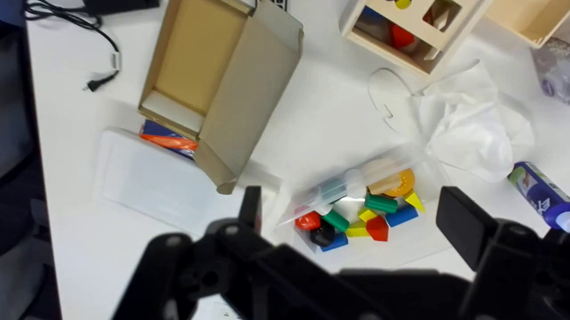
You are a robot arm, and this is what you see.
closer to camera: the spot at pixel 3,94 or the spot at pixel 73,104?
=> spot at pixel 73,104
